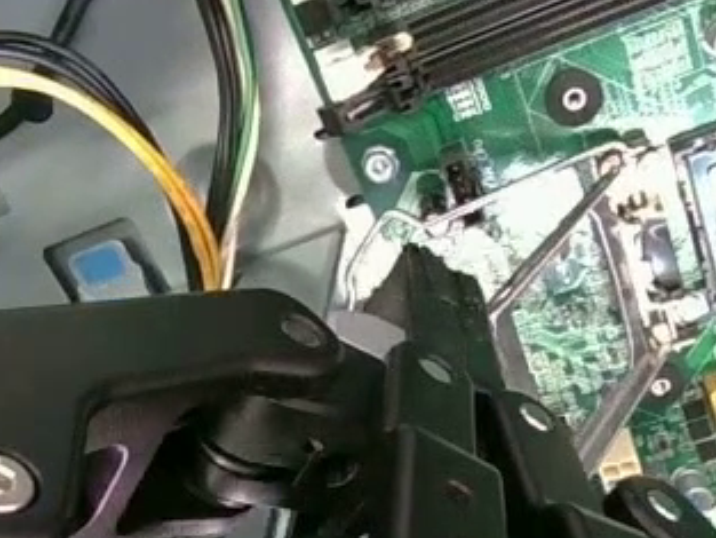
> What's the depth of the surface at (687,24) in this frame? [inches] Round it.
7 inches.
> the depth at the surface at (696,188)? [inches] Round it.
8 inches.
> Of the two, the surface at (337,56) and the surface at (508,275), which is closest to the camera?
The surface at (337,56).
> I'd like the distance from the camera to the surface at (573,145). [inches] Round it.
8 inches.
> the camera and the surface at (447,248) less than 4 inches apart?
No.
> Depth of the surface at (472,60) from the viewer? [inches] Round it.
7 inches.
